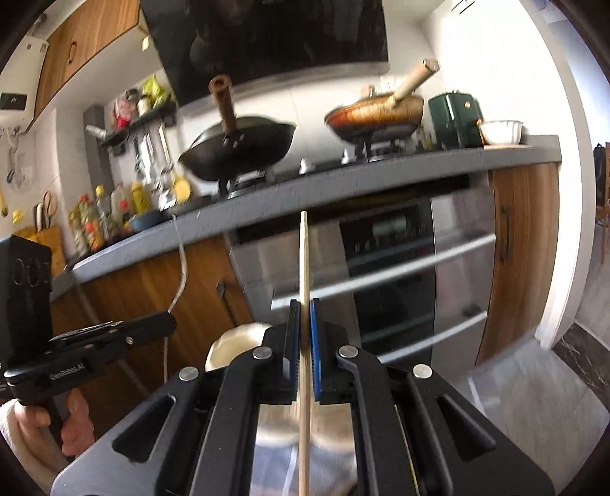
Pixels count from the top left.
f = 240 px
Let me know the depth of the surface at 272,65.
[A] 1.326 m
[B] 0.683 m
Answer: [B] 0.683 m
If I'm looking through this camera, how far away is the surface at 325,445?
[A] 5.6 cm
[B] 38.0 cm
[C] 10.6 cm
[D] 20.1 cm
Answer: [D] 20.1 cm
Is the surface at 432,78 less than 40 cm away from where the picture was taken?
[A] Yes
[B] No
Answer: [B] No
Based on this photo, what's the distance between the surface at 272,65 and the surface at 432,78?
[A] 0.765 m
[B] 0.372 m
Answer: [A] 0.765 m
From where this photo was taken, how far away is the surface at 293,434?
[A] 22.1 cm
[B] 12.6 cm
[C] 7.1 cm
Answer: [A] 22.1 cm
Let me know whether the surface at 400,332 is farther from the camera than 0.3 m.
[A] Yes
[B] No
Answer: [A] Yes
